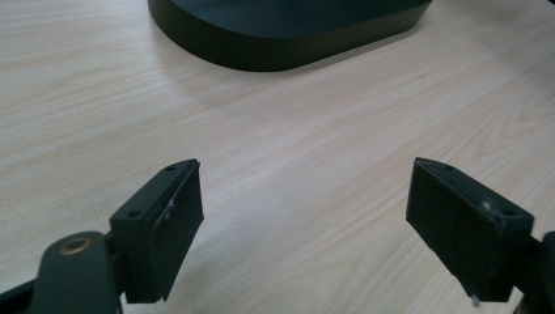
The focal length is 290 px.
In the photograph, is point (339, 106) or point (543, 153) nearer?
point (339, 106)

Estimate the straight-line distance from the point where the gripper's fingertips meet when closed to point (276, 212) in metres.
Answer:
0.045

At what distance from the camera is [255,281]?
13.2cm

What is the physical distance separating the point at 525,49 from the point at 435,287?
1.101ft

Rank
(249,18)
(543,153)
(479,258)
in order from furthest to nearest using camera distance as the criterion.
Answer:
(543,153) → (249,18) → (479,258)

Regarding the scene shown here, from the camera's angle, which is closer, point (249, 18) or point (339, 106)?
point (249, 18)

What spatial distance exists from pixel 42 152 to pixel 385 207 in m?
0.186

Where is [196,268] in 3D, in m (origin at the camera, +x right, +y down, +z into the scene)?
(-0.037, 0.051, 0.129)

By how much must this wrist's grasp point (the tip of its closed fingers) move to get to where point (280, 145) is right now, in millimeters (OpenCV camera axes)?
(-8, -14, 61)

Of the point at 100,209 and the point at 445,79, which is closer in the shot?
the point at 100,209

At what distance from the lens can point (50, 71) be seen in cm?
16.2

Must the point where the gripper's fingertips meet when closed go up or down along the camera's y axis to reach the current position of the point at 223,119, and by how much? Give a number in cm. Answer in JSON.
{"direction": "up", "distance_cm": 3.0}

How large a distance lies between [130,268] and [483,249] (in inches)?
3.25

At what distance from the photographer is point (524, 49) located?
1.081ft

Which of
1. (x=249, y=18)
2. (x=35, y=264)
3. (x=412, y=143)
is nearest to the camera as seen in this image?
(x=35, y=264)

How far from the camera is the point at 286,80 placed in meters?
0.205

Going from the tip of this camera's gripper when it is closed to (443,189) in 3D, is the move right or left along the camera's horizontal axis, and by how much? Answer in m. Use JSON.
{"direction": "right", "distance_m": 0.037}

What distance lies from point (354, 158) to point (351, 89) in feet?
0.209

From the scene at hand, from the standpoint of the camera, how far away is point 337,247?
150mm

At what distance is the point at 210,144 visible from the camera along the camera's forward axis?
0.535 feet

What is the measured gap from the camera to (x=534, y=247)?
0.207 ft

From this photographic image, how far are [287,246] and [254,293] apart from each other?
1.07 inches

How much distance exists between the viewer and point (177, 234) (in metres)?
0.079

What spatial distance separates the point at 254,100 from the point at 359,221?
10.0 cm

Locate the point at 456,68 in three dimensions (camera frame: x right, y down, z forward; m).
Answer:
(0.171, -0.085, 0.270)

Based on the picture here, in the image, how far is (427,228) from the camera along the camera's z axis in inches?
3.42

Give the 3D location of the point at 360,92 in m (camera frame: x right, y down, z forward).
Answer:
(0.064, -0.050, 0.219)
